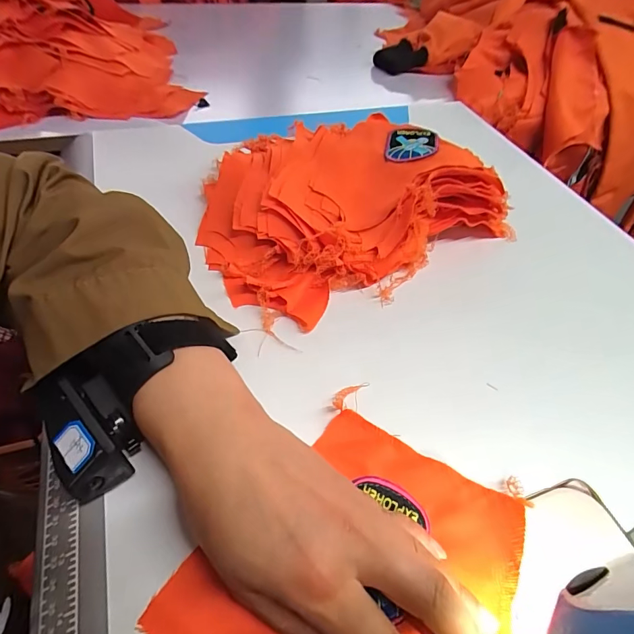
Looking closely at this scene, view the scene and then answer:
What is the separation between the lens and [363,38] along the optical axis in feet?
2.780

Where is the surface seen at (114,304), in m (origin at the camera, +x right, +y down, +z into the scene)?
(-0.108, -0.007, 0.212)

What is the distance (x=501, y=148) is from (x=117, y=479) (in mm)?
537

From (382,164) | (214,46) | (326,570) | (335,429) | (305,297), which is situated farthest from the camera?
(214,46)

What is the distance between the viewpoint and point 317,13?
878 millimetres

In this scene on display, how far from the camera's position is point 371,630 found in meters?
0.159

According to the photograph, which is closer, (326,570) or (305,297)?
(326,570)

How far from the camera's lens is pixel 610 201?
0.779 metres

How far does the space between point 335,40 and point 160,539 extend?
0.990 meters

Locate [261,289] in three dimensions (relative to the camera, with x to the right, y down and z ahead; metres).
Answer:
(-0.042, -0.021, 0.304)

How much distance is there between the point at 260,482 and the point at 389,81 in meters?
0.667

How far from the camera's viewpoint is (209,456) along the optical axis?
0.182 m

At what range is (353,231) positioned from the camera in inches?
13.27

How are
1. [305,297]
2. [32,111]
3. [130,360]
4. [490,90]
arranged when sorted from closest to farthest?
[130,360] → [305,297] → [32,111] → [490,90]

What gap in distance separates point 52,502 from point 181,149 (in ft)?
1.226

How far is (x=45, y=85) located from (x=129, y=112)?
86 millimetres

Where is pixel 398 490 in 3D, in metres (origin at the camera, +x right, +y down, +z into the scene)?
(0.046, 0.098, 0.227)

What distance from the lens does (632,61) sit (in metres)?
0.635

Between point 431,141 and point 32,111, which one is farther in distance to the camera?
point 32,111

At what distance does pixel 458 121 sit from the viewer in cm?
56.7

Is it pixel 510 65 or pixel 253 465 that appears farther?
pixel 510 65

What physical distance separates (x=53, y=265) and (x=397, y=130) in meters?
0.338

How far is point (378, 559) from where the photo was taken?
16.7cm
